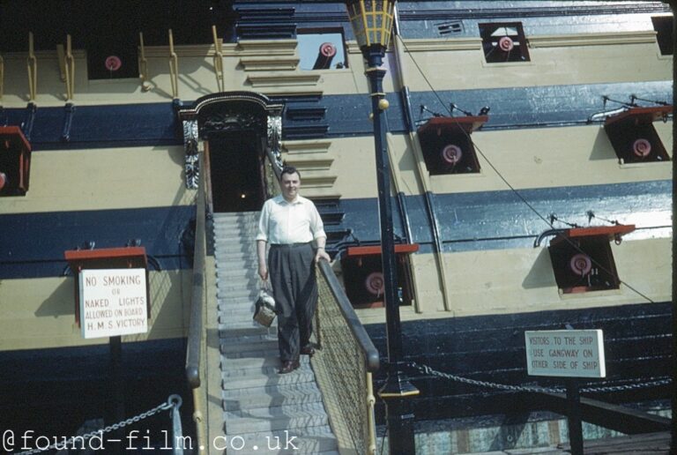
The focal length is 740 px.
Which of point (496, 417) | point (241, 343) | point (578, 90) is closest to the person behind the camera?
point (241, 343)

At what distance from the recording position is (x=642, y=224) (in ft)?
41.1

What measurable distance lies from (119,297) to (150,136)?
20.9ft

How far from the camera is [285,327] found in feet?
25.3

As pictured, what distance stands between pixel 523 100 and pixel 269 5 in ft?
15.8

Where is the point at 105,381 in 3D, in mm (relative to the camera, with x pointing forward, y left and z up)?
(10695, 3387, -2234)

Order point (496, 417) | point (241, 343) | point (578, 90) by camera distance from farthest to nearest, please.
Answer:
point (578, 90), point (496, 417), point (241, 343)

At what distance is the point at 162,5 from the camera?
484 inches

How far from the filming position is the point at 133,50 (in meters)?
12.7

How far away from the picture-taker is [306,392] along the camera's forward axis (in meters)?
7.60

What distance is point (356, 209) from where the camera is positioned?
39.8 feet

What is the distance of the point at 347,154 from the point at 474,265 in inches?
111

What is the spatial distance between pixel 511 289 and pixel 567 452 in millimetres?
3128

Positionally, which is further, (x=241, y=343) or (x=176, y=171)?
(x=176, y=171)

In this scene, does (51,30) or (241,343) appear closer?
(241,343)

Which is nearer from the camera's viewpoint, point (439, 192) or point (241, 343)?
point (241, 343)

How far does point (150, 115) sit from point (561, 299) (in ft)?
24.3

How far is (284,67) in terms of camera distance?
13.0 meters

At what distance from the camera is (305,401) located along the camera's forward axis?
7.50m

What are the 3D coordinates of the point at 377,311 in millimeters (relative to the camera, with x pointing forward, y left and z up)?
(11375, -606, -1300)

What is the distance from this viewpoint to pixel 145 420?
10.8m

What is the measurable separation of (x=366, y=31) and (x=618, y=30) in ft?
26.0

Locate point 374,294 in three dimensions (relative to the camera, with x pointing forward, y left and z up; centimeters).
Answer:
(1141, -55, -103)
